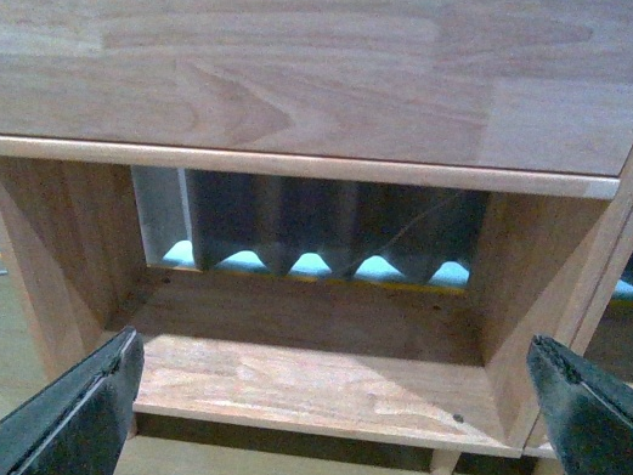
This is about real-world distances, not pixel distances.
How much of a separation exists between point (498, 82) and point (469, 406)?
0.45 meters

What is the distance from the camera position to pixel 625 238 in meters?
0.42

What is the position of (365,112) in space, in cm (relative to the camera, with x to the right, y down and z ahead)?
(3.7, -9.6, 37.8)

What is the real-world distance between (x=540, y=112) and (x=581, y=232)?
138mm

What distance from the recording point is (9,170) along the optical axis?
0.46 meters

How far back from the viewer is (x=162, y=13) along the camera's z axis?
13.71 inches

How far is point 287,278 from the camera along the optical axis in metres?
0.90

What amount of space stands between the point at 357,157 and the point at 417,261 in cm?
52.6

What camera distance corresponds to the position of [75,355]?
62.9cm

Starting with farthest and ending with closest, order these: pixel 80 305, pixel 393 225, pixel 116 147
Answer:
pixel 393 225 → pixel 80 305 → pixel 116 147

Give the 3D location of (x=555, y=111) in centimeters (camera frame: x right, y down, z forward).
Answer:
(17.7, -9.3, 36.8)

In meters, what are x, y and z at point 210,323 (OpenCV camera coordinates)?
(-0.170, 0.139, 0.769)

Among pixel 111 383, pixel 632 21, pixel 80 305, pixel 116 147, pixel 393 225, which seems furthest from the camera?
pixel 393 225

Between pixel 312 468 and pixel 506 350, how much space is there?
32.8 cm

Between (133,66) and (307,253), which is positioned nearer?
(133,66)

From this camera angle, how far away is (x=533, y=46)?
0.35 metres

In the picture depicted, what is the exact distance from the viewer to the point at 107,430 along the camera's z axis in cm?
8.3

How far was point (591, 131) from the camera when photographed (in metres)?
0.38

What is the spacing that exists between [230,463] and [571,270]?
0.54m

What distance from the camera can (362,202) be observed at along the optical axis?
82.0 centimetres

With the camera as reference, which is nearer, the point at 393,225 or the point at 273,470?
the point at 273,470

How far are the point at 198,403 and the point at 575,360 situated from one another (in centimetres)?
60.2

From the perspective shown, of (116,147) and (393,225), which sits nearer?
(116,147)
